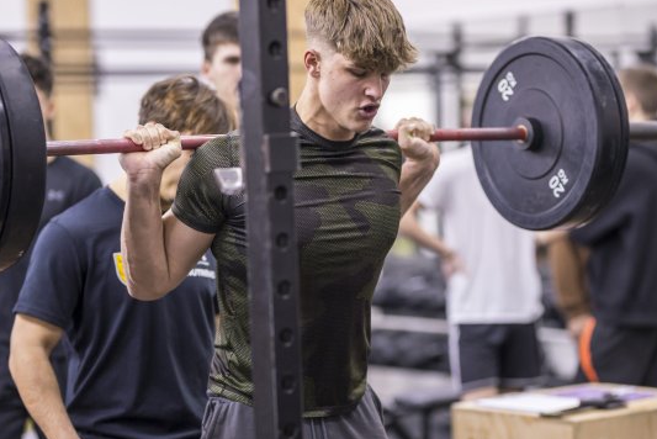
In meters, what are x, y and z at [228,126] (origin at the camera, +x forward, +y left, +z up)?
(4.29, 0.20, 0.19)

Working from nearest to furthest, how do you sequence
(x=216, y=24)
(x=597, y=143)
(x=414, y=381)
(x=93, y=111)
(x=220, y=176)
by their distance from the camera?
(x=220, y=176)
(x=597, y=143)
(x=216, y=24)
(x=414, y=381)
(x=93, y=111)

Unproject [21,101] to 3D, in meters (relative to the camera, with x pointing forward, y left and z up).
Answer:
(3.12, 0.45, 0.17)

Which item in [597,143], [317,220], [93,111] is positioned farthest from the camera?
[93,111]

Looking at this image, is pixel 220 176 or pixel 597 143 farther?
pixel 597 143

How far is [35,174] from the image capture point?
10.2ft

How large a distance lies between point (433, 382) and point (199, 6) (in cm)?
433

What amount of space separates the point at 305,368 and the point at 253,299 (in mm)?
617

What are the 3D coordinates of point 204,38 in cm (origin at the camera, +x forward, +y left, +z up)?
(613, 36, 52)

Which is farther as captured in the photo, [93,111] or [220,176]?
[93,111]

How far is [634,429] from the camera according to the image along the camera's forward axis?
5.55m

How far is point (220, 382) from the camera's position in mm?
3493

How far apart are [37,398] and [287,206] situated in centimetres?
137

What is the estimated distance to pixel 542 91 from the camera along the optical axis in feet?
14.3

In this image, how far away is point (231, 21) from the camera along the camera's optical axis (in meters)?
6.08

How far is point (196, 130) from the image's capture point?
4.16 metres

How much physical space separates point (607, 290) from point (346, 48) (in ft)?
11.8

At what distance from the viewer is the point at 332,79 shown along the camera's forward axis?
132 inches

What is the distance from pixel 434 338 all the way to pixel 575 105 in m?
8.77

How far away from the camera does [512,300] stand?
7.78 metres

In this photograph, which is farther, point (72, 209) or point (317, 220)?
point (72, 209)

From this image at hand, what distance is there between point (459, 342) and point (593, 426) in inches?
100

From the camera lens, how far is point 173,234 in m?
3.45
